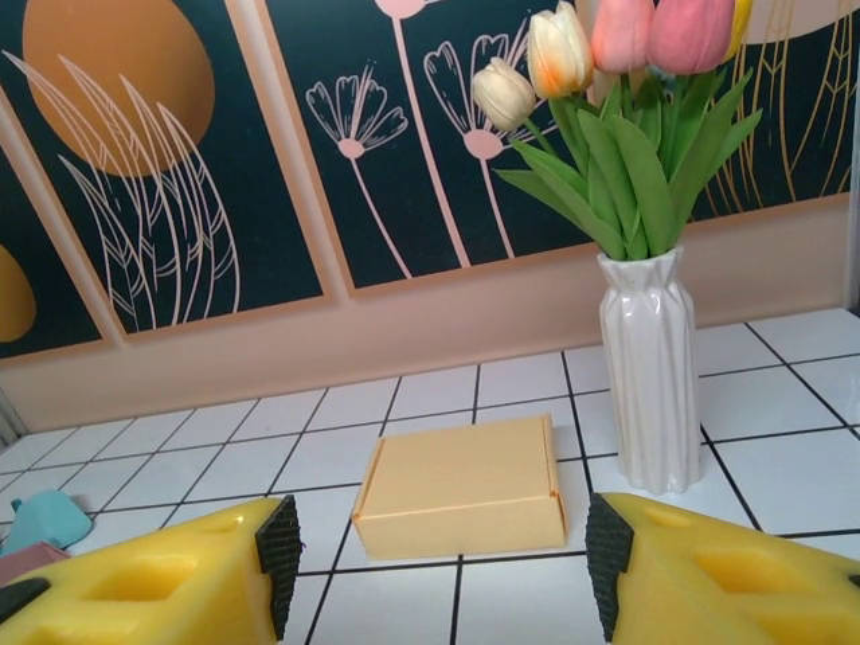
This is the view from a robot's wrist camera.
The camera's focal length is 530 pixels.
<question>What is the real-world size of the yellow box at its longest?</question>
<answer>0.152 m</answer>
